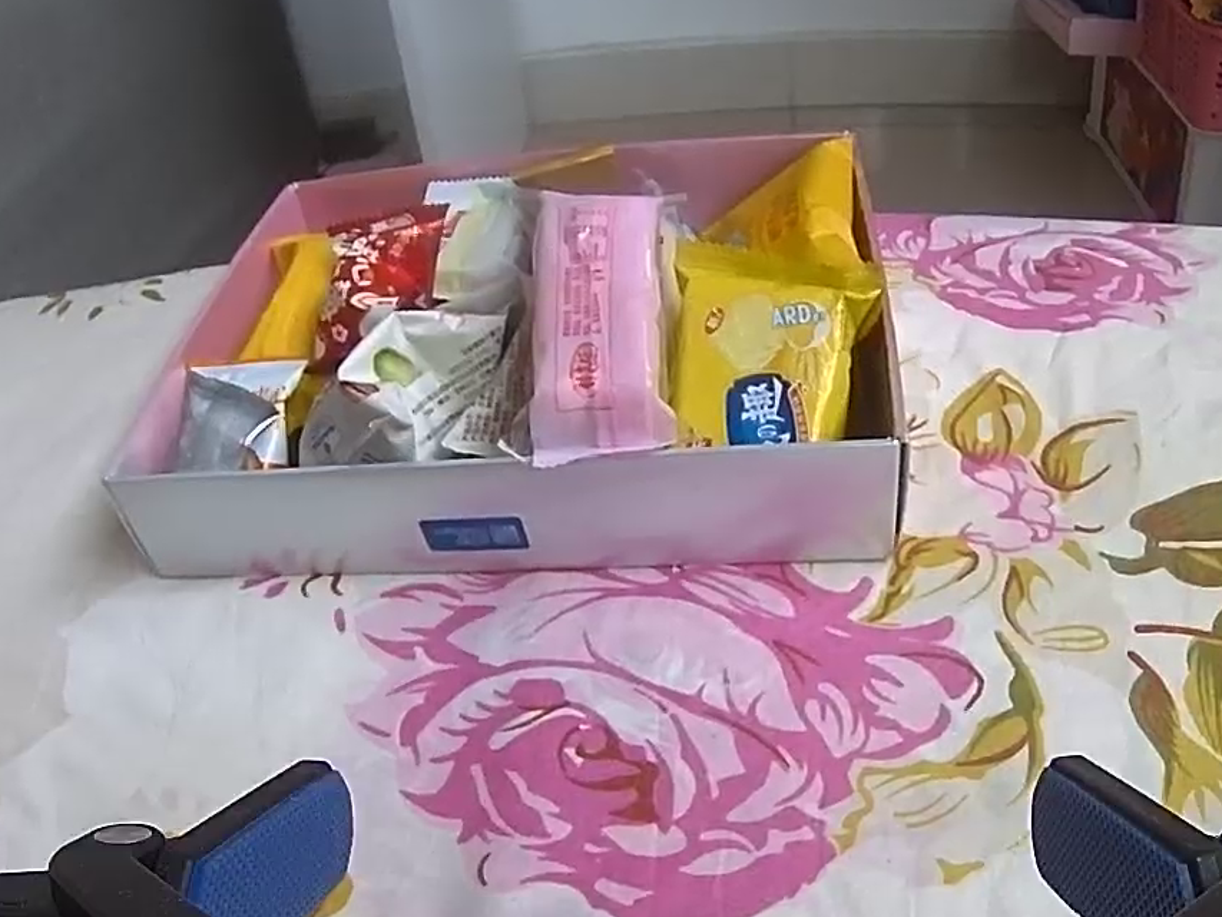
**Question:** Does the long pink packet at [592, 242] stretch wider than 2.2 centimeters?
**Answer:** Yes.

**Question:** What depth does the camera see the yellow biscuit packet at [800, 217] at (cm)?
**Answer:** 35.4 centimeters.

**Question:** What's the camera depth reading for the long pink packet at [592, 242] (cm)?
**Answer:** 30.6 centimeters.

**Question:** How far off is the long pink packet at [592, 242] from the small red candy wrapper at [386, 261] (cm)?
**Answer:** 9.3 centimeters.

